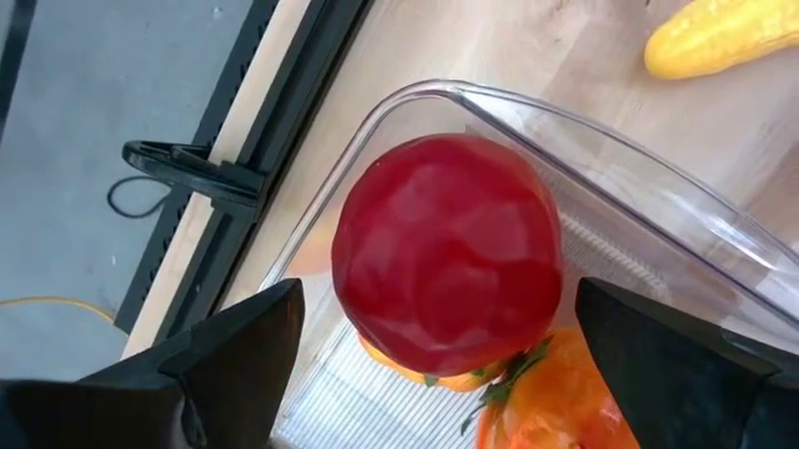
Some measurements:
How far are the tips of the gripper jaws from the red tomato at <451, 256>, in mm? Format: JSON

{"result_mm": 20}

